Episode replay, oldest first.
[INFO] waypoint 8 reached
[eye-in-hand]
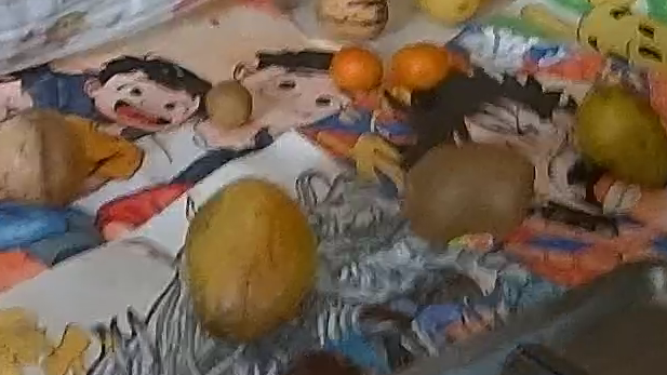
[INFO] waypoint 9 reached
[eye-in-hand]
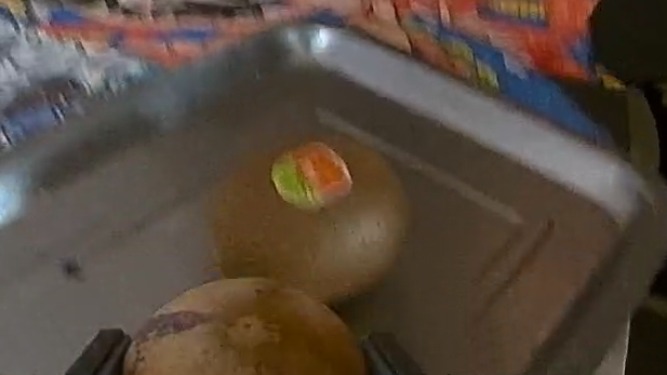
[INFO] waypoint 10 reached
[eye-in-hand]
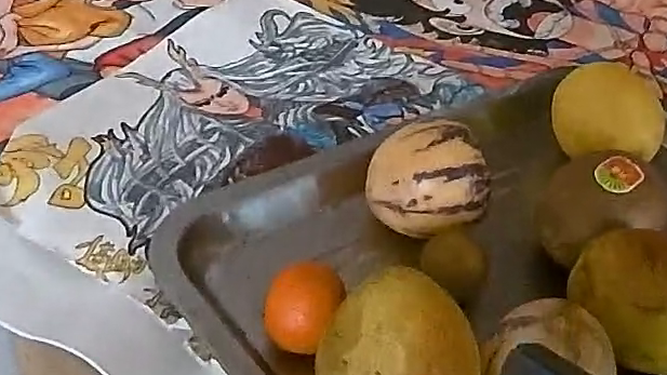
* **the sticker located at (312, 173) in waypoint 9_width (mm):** 22
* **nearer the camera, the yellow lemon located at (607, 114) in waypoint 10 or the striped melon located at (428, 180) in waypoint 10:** striped melon
